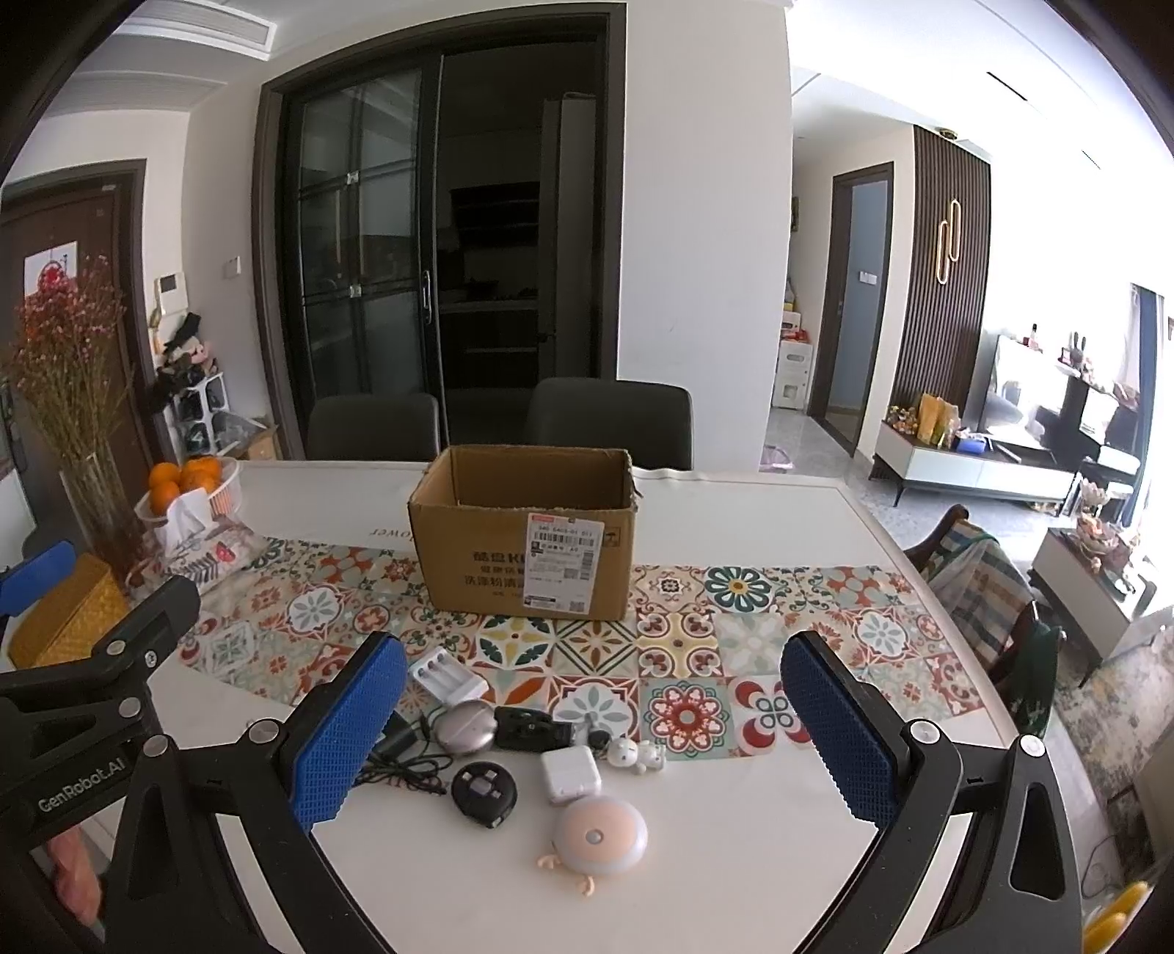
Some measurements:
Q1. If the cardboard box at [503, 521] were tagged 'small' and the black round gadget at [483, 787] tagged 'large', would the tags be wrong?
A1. yes

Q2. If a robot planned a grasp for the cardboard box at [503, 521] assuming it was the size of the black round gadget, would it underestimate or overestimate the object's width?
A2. underestimate

